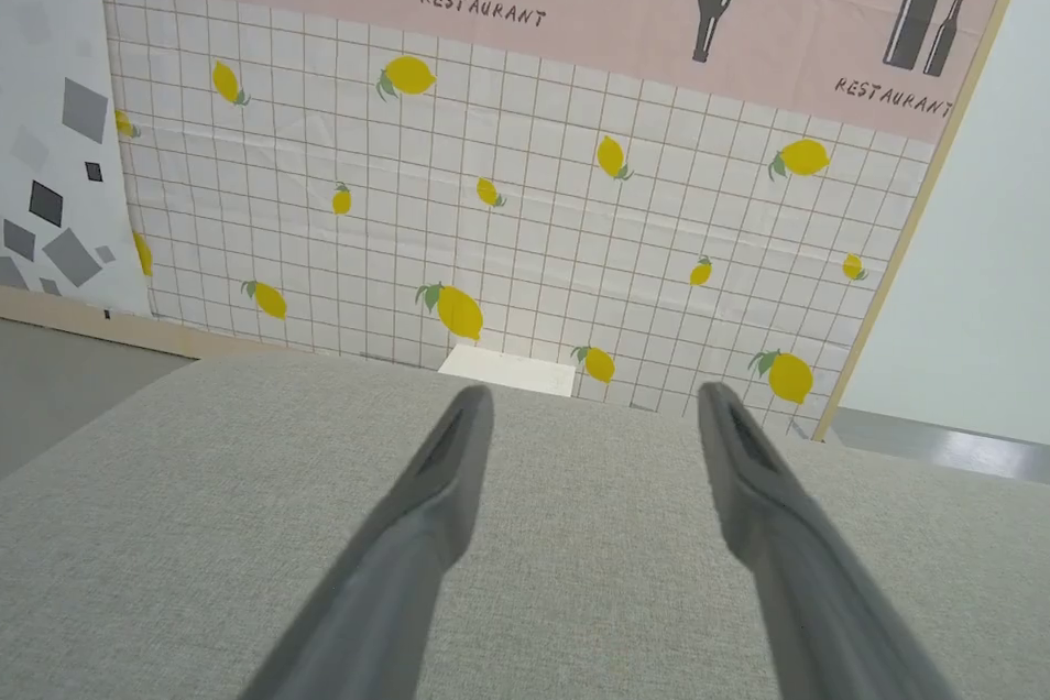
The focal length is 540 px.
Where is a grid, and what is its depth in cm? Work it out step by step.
Location: (572, 260)
Edges: (123, 149), (878, 282)
Apparent size = √((878 − 123)² + (282 − 149)²) = 767 px
Actual size ≈ 124.2 cm
Depth = focal length × actual size / apparent size = 540 × 124.2 / 767 = 87.4 cm
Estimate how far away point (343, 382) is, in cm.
42.8
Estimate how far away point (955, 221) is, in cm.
99.2
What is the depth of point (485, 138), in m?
0.82
